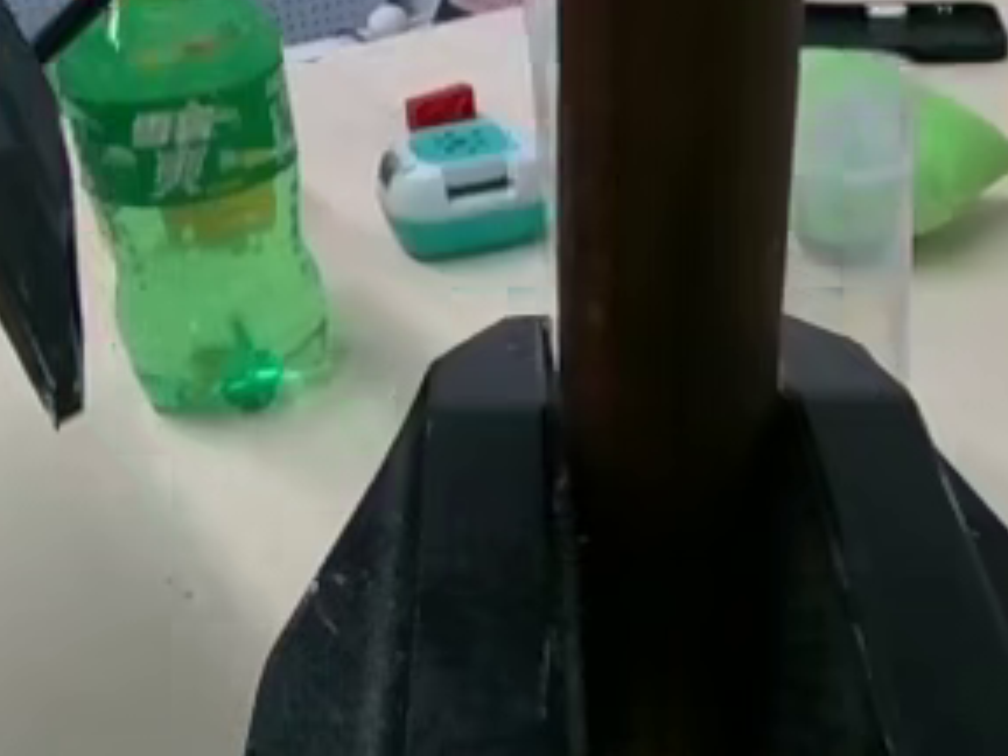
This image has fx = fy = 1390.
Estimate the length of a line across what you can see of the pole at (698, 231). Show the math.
True span ≈ 1.2 cm
Endpoints: (561, 231), (785, 231)
Span in pixels = 785 - 561 = 224 px
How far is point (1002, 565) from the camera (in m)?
0.07
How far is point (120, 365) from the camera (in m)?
0.44
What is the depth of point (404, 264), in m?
0.49
